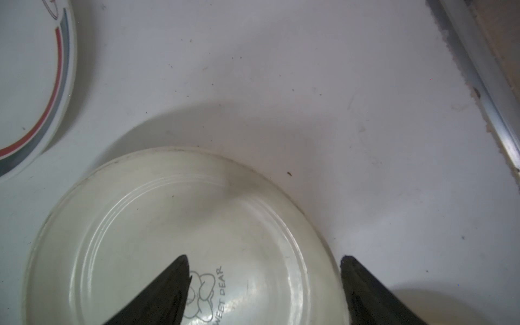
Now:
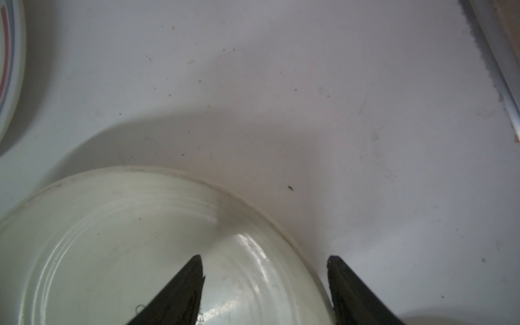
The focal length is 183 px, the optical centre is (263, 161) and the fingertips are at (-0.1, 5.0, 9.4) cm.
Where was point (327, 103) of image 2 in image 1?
[320, 100]
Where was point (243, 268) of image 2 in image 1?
[260, 240]
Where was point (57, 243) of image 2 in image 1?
[104, 216]
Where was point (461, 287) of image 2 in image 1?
[443, 263]
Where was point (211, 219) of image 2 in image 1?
[233, 196]
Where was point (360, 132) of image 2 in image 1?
[349, 125]
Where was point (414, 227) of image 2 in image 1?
[400, 208]
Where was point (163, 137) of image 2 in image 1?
[181, 131]
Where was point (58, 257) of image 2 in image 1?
[104, 228]
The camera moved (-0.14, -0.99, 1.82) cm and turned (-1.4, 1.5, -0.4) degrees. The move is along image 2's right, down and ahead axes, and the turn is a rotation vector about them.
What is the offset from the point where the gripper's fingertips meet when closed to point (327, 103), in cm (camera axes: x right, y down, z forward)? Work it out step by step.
In image 1: (320, 100)
Lens distortion: small
Without the rotation = (320, 100) rotated by (1.4, -1.5, 0.4) degrees = (316, 96)
Disparity in x = 316 − 327 = -11 px
Pixels from centre = 316 − 263 = 53 px
Depth = (focal length × move right − pixels from centre × move ahead) / disparity = (183 × (-0.14) − 53 × 1.82) / (-11) = (-25.62 − 96.46) / (-11) = -122.08 / (-11) = 11.1 cm
Right of the camera ≈ 3.9 cm
Down from the camera ≈ -3.3 cm
From the fingertips = (right, down, depth) − fingertips = (3.9, -3.3, 11.1) − (-0.1, 5.0, 9.4) = (4.0, -8.3, 1.7) cm
Between the fingers? no
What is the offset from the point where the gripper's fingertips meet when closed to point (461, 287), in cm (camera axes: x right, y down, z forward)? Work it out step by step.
In image 1: (443, 263)
Lens distortion: small
Without the rotation = (443, 263) rotated by (1.4, -1.5, 0.4) degrees = (431, 256)
Disparity in y = 256 − 287 = -31 px
Pixels from centre = 256 − 161 = 95 px
Depth = (focal length × move down − pixels from centre × move ahead) / disparity = (183 × (-0.99) − 95 × 1.82) / (-31) = (-181.17 − 172.9) / (-31) = -354.07 / (-31) = 11.4 cm
Right of the camera ≈ 12.4 cm
Down from the camera ≈ 7.5 cm
From the fingertips = (right, down, depth) − fingertips = (12.4, 7.5, 11.4) − (-0.1, 5.0, 9.4) = (12.5, 2.5, 2.0) cm
Between the fingers? no
